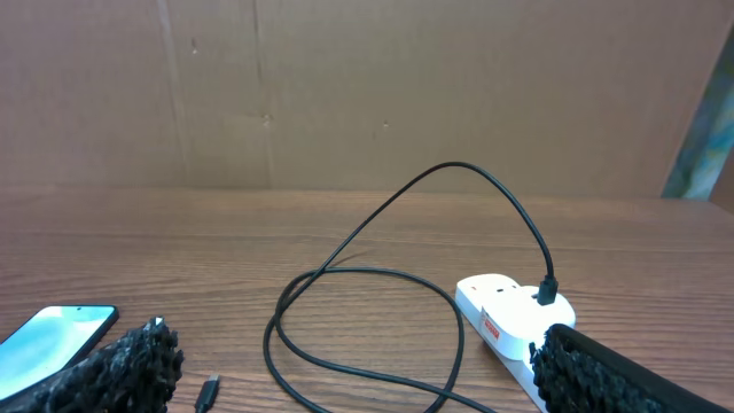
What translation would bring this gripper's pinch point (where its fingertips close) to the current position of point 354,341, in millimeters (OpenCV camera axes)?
(-8, 87, 239)

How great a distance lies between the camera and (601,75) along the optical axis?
0.546 m

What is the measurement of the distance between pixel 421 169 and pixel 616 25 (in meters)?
0.339

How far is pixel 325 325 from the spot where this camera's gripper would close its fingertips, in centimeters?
27.0

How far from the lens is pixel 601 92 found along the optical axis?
1.825 feet

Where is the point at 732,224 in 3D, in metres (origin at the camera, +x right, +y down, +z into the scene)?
(0.537, 0.028, 0.538)

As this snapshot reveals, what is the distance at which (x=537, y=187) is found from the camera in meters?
0.625

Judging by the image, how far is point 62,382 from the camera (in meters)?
0.061

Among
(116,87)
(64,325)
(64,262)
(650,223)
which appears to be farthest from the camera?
(116,87)

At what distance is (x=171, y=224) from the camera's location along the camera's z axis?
52.5 cm

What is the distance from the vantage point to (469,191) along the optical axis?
632mm

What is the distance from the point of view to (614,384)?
0.069 meters

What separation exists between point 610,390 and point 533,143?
23.04 inches

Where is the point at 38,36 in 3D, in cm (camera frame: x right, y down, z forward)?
(-48.7, -25.3, 55.3)

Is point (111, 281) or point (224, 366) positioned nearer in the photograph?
point (224, 366)

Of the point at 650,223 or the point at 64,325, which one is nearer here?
the point at 64,325

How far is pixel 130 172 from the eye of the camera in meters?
0.640

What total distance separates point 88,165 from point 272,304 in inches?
19.40

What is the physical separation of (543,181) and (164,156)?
25.11 inches

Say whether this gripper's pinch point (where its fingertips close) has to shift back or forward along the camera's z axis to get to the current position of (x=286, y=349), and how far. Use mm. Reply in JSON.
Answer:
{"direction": "forward", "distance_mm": 231}

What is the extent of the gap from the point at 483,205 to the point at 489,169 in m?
0.070

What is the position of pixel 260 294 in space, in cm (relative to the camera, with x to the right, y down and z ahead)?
(-10.8, 9.4, 39.0)

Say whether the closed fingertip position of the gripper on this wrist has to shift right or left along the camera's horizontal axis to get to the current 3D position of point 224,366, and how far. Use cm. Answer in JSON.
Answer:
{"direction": "left", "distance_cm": 11.6}

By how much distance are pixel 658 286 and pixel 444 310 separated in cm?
24.9

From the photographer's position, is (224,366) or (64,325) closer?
(224,366)

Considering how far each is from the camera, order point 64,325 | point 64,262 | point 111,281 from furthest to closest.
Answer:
1. point 64,262
2. point 111,281
3. point 64,325

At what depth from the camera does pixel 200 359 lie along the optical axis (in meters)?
0.314
